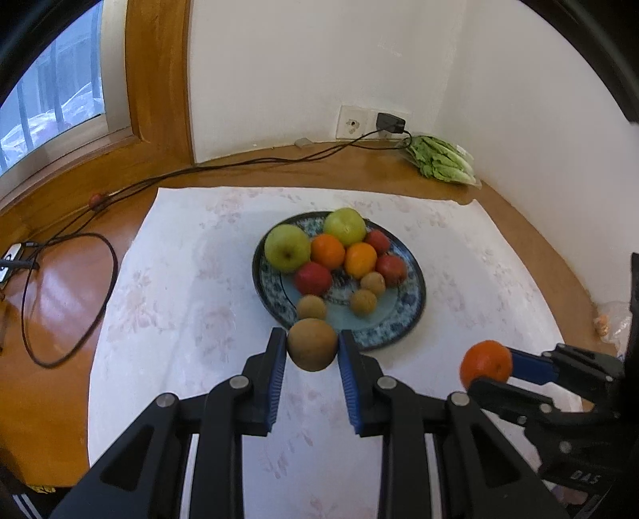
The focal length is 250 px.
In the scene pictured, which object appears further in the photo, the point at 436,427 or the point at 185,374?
the point at 185,374

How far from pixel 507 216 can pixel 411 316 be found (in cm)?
49.9

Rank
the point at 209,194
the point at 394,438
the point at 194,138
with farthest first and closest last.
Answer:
the point at 194,138 > the point at 209,194 > the point at 394,438

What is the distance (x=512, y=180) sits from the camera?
19.84 inches

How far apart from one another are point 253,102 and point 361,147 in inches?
10.86

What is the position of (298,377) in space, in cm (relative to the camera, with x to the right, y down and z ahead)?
(-1.0, 8.1, 18.1)

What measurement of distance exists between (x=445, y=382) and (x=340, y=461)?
120 mm

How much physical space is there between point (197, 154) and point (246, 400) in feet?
1.464

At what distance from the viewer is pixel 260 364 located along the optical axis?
0.297 feet

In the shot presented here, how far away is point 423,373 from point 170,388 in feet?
0.709

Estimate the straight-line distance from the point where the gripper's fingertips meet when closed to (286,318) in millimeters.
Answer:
72

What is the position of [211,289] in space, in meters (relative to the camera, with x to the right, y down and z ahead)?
(-0.094, 0.016, 0.220)

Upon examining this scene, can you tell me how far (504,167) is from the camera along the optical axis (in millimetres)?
510

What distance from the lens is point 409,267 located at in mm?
257

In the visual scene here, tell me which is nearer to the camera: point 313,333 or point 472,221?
point 313,333

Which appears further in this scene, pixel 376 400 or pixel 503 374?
pixel 503 374

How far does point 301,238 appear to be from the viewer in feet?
0.715

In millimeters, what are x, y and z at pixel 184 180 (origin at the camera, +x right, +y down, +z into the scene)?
(-213, -156, 353)

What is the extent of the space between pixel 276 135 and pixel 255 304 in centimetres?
38.6

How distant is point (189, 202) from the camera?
0.997 feet

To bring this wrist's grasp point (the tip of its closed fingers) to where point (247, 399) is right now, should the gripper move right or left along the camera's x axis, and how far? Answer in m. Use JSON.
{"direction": "left", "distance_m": 0.021}

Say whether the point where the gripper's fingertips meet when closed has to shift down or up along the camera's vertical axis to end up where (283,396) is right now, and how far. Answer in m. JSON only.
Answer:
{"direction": "down", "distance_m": 0.058}

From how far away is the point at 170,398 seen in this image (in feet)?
0.214

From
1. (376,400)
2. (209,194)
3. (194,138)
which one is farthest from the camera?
(194,138)

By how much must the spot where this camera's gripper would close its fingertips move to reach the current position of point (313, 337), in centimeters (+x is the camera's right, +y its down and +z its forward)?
(0.1, -0.5, -2.0)

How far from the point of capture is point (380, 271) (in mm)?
233

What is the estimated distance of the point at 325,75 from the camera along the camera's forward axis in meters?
0.387
